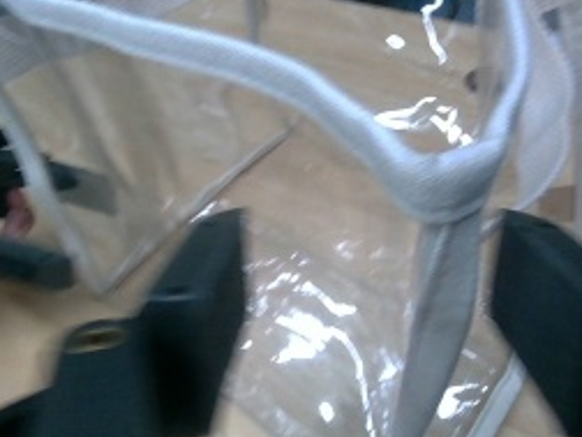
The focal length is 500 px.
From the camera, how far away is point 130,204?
0.358 meters

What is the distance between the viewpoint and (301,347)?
28.7 cm

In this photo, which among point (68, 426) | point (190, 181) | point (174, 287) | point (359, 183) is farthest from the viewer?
point (190, 181)

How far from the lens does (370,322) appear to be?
0.290 metres

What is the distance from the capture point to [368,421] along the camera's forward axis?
25.1 cm

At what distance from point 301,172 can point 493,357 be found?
7.78 inches

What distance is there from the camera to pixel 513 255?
3.42 inches

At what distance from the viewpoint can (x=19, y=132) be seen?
0.254 m

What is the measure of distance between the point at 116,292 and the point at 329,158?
0.605ft

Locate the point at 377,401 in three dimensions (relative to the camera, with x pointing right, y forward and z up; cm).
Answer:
(4.5, 25.8, -9.5)

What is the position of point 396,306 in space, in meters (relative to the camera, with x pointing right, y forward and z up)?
(0.063, 0.295, -0.052)

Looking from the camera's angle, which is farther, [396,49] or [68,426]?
[396,49]

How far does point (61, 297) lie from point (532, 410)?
29.6 centimetres

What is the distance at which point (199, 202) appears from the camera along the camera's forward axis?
385mm

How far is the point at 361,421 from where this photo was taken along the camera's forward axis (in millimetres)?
252

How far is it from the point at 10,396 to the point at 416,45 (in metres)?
0.447

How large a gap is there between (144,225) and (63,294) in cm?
7.0

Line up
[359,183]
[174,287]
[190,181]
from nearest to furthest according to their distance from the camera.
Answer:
[174,287] → [359,183] → [190,181]

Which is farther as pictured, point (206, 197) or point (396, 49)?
point (396, 49)

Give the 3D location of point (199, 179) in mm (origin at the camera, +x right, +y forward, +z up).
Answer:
(-71, 402, 31)

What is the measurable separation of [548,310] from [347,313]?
0.225 meters

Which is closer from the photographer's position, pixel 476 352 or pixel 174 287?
pixel 174 287

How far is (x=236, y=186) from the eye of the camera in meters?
0.393
